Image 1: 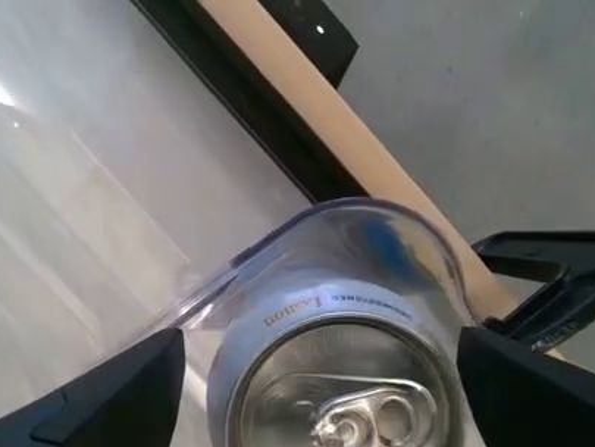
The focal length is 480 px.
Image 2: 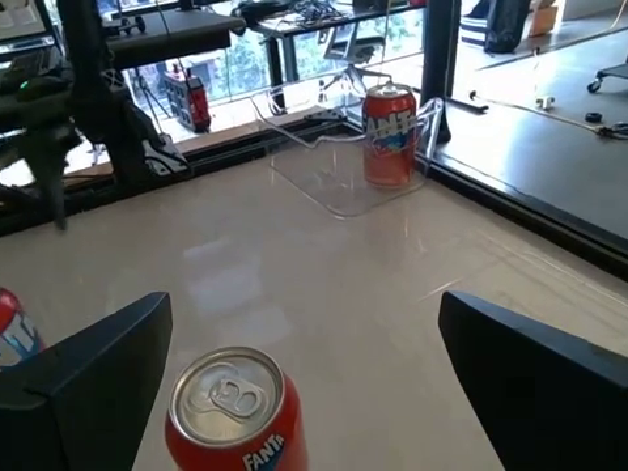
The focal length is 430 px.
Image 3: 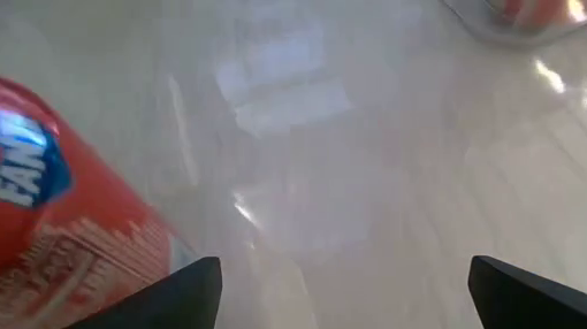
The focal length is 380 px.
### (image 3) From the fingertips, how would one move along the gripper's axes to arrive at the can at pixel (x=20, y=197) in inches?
Left by 2.9 inches; up by 1.2 inches; back by 0.8 inches.

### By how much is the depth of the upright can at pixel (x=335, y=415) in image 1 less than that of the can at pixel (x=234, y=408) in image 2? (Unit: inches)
4.0 inches.

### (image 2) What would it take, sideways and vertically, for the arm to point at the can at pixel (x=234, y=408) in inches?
Left by 1.1 inches; down by 3.3 inches.

